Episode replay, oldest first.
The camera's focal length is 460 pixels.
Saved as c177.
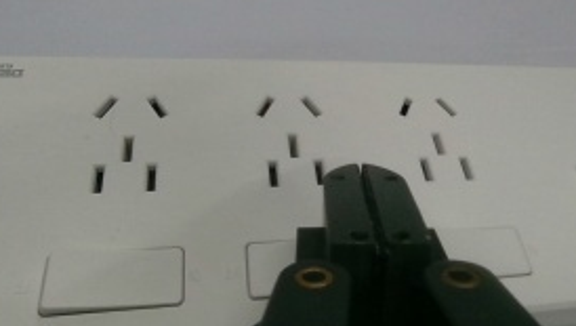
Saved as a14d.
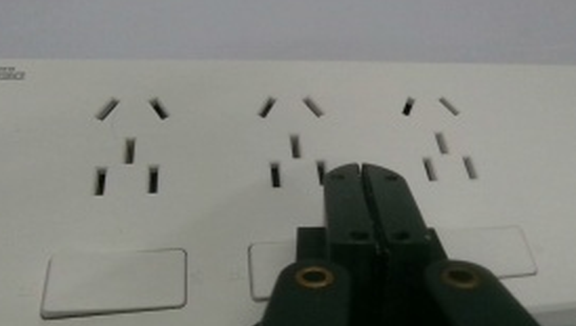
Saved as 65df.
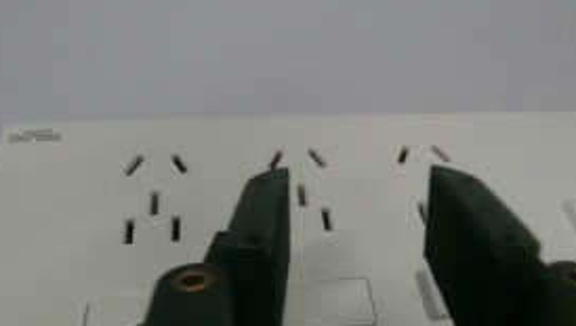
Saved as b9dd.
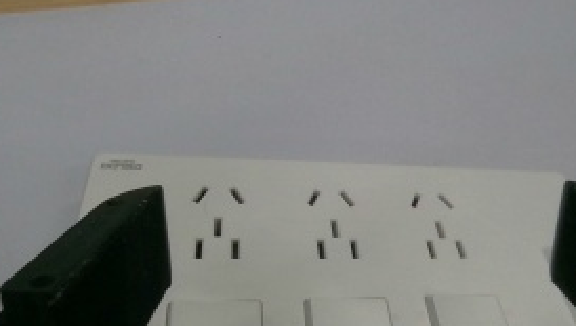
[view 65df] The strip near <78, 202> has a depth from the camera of 133 millimetres.
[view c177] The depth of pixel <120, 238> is 107 millimetres.
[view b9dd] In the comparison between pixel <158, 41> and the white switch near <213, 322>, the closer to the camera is the white switch near <213, 322>.
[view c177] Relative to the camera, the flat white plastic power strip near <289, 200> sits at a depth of 117 millimetres.
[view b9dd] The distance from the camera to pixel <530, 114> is 280 millimetres.
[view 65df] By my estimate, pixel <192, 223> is 131 millimetres from the camera.
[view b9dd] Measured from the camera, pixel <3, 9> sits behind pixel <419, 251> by 127 millimetres.
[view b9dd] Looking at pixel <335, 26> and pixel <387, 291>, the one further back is pixel <335, 26>.
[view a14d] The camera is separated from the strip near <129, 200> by 112 millimetres.
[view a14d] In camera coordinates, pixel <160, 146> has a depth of 122 millimetres.
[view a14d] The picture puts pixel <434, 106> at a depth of 141 millimetres.
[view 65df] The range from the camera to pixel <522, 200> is 146 millimetres.
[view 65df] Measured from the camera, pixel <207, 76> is 205 millimetres away.
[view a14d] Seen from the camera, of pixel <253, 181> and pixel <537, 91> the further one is pixel <537, 91>.
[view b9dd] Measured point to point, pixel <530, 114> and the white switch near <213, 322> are 238 millimetres apart.
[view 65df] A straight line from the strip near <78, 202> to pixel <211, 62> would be 101 millimetres long.
